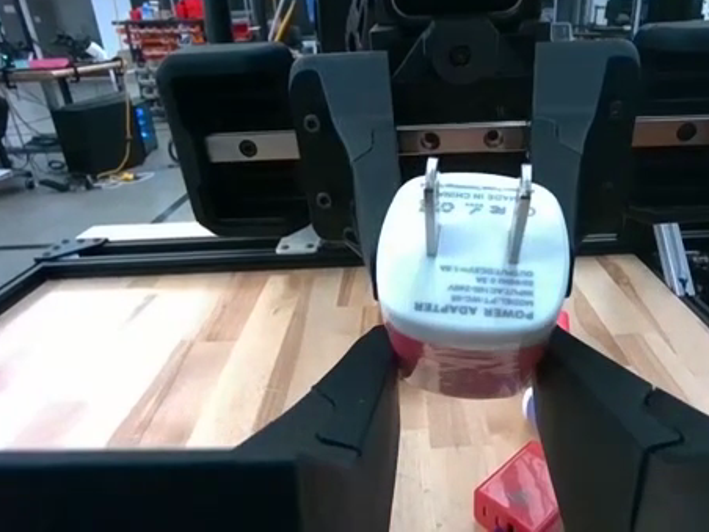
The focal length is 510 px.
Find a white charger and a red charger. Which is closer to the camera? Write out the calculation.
White charger: at (472, 247), depth ≈ 8.0 cm
Red charger: at (515, 495), depth ≈ 28.7 cm
Comparison: 8.0 < 28.7
Answer: white charger
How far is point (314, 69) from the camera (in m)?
0.141
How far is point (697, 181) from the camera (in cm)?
17.3
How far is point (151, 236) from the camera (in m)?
0.706
